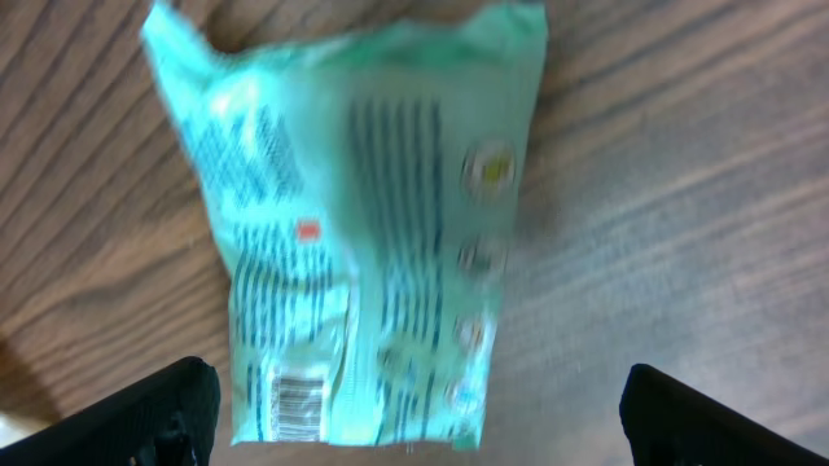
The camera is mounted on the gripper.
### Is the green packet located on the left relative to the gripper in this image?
yes

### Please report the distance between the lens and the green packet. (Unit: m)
0.08 m

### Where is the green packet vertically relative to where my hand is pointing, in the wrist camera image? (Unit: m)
0.05 m up

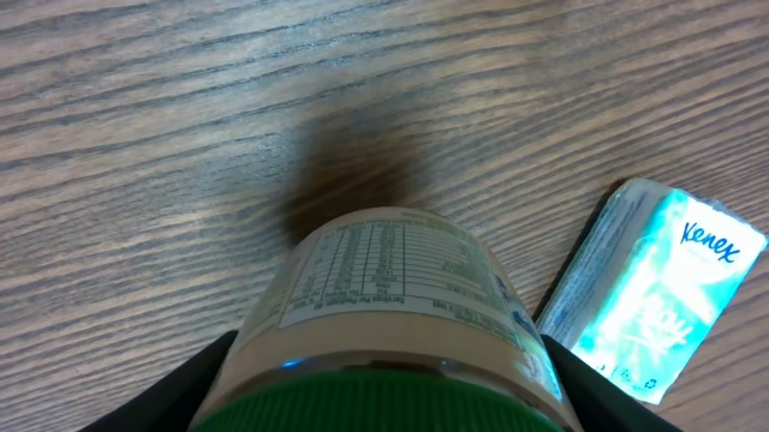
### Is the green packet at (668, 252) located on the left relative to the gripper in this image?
no

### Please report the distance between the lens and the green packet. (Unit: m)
0.13 m

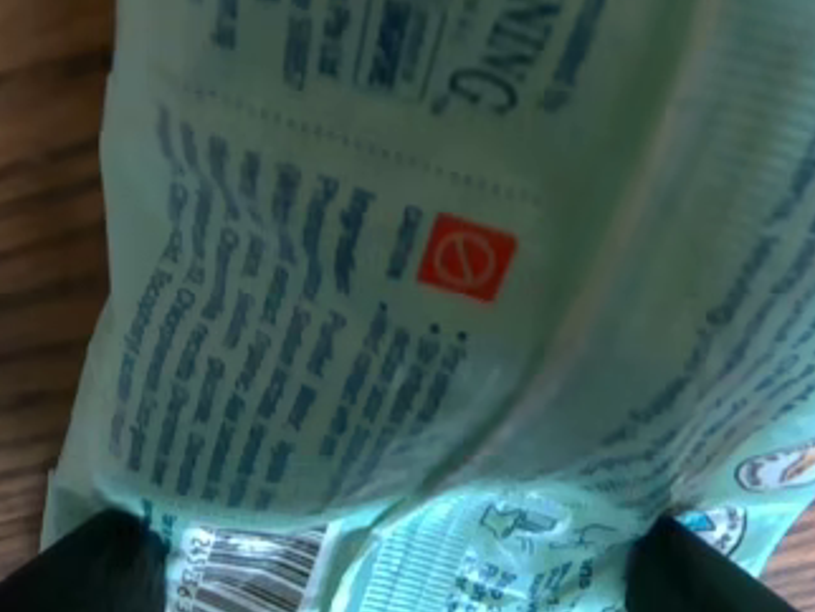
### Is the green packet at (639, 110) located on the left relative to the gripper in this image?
no

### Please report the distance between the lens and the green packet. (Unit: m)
0.06 m

